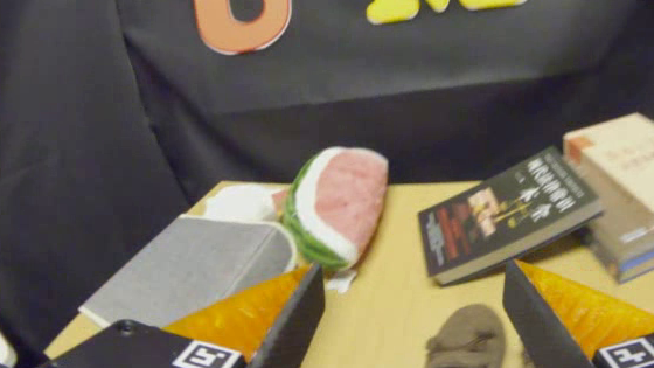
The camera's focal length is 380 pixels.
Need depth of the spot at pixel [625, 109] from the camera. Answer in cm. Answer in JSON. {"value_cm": 62.9}
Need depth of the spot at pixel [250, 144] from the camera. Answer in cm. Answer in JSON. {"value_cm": 100.4}
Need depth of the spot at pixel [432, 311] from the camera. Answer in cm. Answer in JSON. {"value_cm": 47.5}
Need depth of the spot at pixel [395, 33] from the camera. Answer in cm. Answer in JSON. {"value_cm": 72.3}
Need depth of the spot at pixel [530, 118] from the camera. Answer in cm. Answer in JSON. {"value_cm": 72.0}
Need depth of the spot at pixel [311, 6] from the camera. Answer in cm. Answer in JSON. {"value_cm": 75.6}
